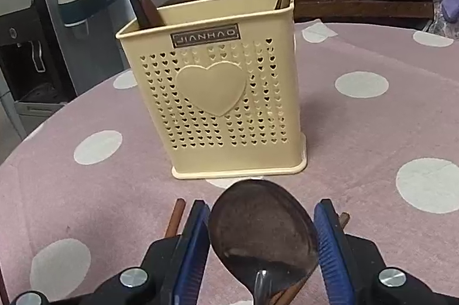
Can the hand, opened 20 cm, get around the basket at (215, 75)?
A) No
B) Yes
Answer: B
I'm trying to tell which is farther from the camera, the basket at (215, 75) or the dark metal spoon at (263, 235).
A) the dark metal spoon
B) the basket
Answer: B
